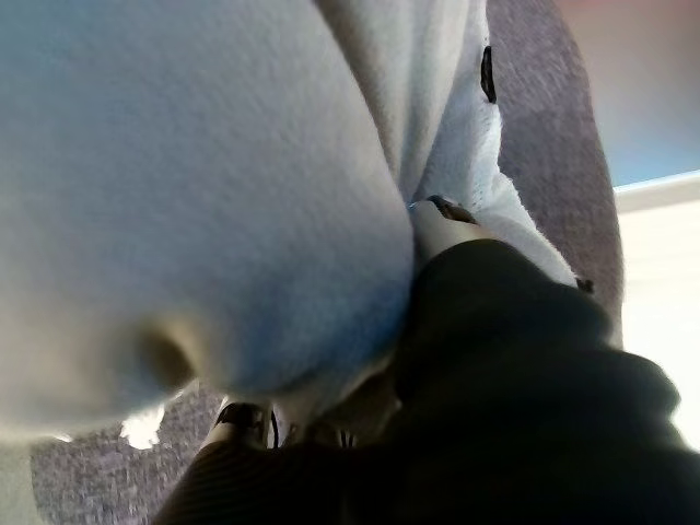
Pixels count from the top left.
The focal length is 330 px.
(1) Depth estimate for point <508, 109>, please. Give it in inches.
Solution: 20.6in or so.
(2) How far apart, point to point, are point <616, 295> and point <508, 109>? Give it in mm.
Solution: Around 316mm, point to point.
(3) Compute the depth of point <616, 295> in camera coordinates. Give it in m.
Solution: 0.474m or so.
